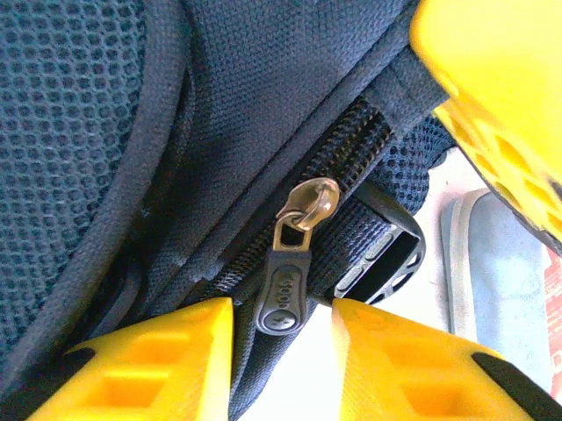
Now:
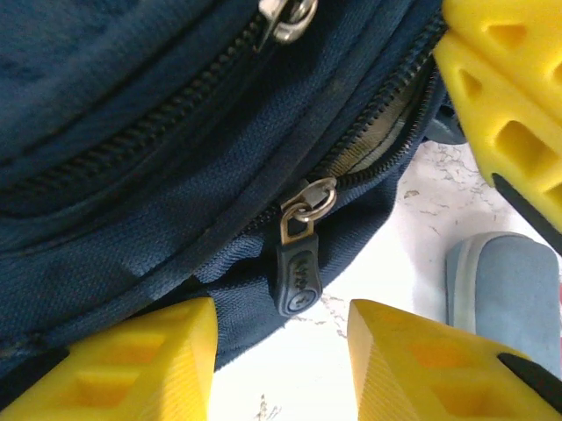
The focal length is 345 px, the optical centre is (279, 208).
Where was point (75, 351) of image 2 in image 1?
on the gripper
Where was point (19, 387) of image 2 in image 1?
on the gripper
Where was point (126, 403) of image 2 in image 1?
on the gripper
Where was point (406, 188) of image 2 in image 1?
hidden
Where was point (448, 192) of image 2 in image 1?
hidden
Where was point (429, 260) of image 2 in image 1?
[425, 223]
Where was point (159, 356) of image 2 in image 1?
on the gripper
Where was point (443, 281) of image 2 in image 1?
[438, 239]
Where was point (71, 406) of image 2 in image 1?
on the gripper
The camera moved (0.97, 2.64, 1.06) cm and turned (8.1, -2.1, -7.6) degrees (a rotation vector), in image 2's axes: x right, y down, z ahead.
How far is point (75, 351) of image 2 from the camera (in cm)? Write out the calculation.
Match in image 1: it moves with the camera, so can't triangulate
Depth by eye ≈ 6.4 cm
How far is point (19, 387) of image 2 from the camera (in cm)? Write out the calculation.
Match in image 1: it moves with the camera, so can't triangulate
Depth by eye ≈ 5.4 cm
